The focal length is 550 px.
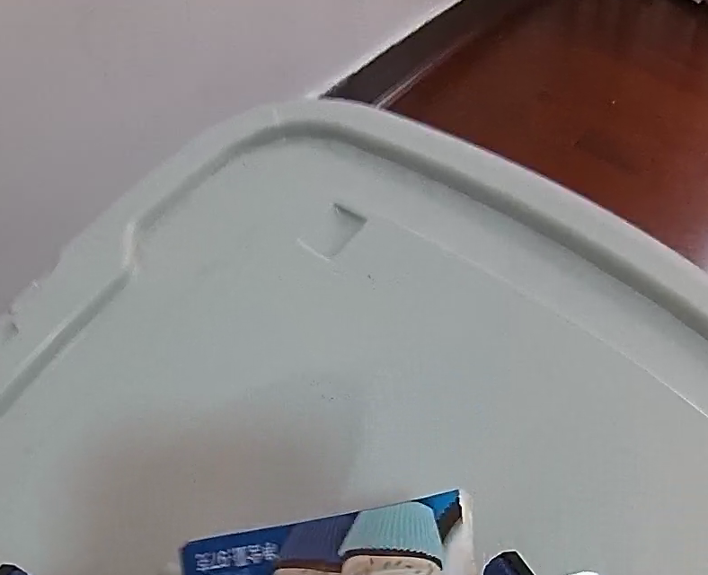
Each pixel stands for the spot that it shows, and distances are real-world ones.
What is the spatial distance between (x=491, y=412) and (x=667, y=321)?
9.1 centimetres

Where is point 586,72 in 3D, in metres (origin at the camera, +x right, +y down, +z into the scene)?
(0.482, -0.458, 1.004)

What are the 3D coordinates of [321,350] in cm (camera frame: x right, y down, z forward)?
(-1.2, 2.4, 20.8)

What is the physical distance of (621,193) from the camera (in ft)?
2.60

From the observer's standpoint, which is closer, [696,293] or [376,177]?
[696,293]

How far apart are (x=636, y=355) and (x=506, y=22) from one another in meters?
1.12

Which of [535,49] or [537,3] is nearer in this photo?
[535,49]

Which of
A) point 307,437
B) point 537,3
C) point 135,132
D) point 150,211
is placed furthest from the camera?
point 537,3

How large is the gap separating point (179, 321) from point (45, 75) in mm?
365

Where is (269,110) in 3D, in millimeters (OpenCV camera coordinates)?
(-43, -101, 298)

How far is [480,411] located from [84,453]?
15.1 centimetres

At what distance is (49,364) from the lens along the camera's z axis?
215mm

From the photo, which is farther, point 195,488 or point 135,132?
point 135,132

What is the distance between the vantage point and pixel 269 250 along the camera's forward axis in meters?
0.24

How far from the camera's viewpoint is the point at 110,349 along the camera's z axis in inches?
8.53

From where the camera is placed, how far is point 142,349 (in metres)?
0.22

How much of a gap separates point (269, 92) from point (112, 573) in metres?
0.64

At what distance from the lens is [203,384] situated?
0.20 meters

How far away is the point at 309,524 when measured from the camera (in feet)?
0.40

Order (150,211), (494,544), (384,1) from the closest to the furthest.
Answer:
(494,544)
(150,211)
(384,1)

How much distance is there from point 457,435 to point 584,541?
58mm

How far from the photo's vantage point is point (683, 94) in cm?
96.9

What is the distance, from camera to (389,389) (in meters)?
0.20
